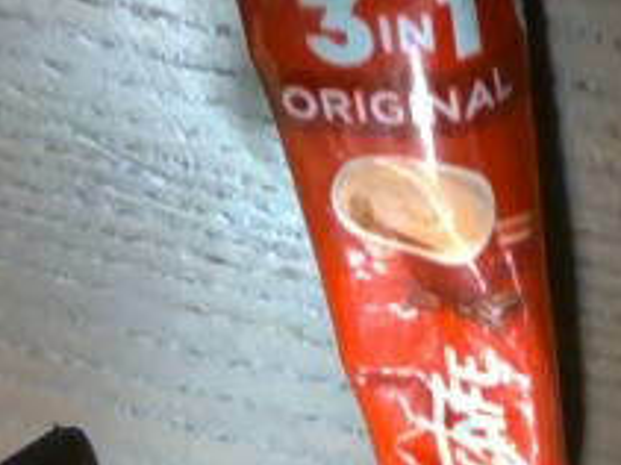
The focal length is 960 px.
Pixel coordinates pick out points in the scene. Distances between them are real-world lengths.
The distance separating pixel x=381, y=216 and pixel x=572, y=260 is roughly 3.2 cm.
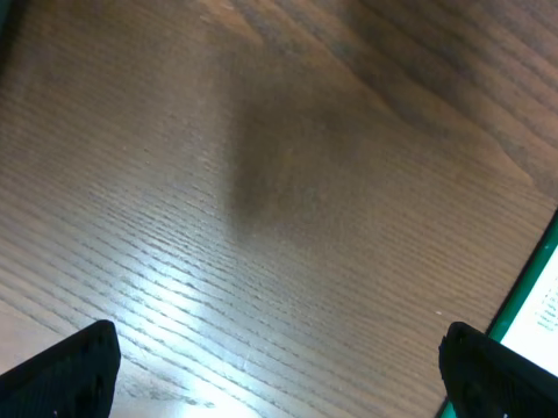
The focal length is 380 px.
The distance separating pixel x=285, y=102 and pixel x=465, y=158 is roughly 9.9 cm.
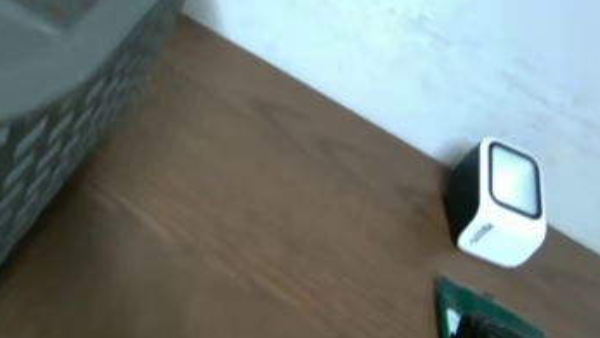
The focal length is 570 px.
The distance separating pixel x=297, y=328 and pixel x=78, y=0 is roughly 37.1 cm.
